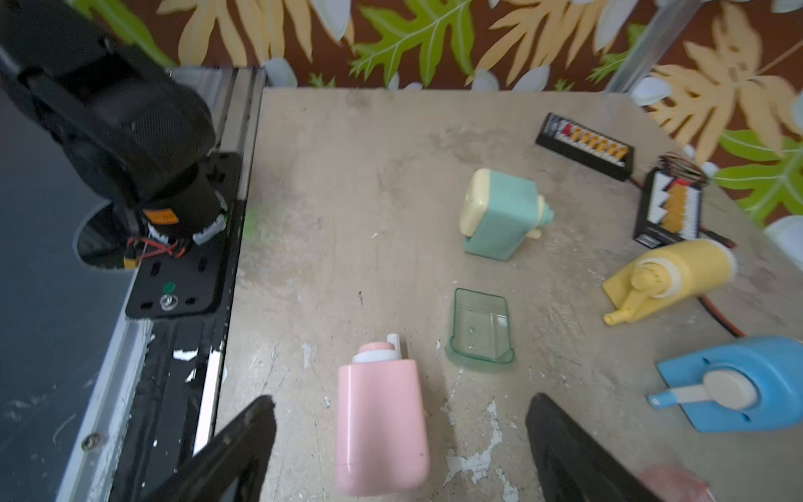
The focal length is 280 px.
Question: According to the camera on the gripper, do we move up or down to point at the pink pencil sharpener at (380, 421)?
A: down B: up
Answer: A

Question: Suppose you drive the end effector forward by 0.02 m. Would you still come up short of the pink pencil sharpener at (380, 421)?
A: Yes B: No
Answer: A

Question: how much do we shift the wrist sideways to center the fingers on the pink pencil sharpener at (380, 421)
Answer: 0.012 m left.

